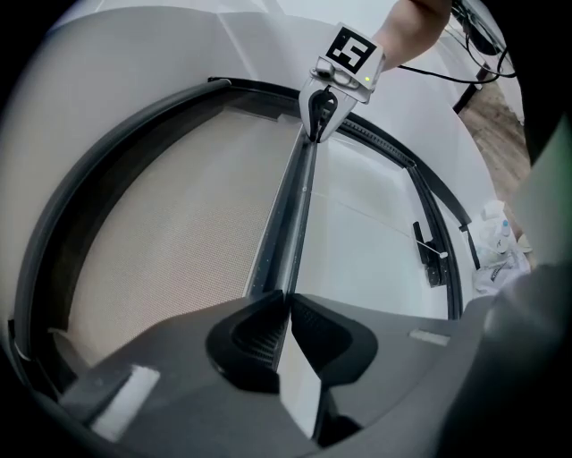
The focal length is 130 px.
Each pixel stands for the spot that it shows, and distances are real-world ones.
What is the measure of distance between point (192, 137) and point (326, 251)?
1.431 feet

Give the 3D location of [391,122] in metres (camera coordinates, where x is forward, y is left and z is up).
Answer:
(0.342, -0.389, 0.389)

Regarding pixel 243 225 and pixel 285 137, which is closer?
pixel 243 225

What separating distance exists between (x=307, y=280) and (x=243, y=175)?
0.740 feet

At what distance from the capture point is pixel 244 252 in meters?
0.19

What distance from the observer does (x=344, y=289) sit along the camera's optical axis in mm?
196

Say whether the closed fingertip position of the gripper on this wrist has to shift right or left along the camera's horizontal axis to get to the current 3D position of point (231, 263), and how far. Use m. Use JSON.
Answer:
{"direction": "left", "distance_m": 0.085}

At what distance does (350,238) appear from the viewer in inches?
9.63

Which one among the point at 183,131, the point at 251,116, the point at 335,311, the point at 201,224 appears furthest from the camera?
the point at 251,116

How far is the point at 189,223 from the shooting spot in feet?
0.61

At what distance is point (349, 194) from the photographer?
30.4cm

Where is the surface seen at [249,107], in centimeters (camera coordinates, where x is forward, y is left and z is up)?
(37.8, 12.9, 42.7)

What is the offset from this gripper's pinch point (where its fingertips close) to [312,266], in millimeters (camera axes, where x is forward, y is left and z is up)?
(93, -33, -7)

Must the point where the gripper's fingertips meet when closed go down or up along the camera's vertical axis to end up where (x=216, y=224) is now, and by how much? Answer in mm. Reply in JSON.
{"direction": "up", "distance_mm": 59}

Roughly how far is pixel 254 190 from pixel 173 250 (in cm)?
16.7

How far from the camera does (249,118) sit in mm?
384

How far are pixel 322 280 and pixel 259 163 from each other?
0.27m

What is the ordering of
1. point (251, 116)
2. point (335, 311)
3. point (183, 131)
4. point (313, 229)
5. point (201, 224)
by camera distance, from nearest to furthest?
point (335, 311), point (201, 224), point (313, 229), point (183, 131), point (251, 116)

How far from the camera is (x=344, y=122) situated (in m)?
0.37

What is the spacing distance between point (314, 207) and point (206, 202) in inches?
7.78

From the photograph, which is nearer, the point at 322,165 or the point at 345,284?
the point at 345,284

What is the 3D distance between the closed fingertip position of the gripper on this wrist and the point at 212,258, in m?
0.13

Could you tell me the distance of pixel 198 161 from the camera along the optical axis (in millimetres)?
247

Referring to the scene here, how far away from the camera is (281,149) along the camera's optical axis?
1.059 ft

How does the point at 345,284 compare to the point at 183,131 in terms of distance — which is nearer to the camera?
the point at 345,284

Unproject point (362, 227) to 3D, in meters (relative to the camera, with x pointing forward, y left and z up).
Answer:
(0.265, -0.163, 0.000)

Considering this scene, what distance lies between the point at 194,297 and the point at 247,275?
0.08m
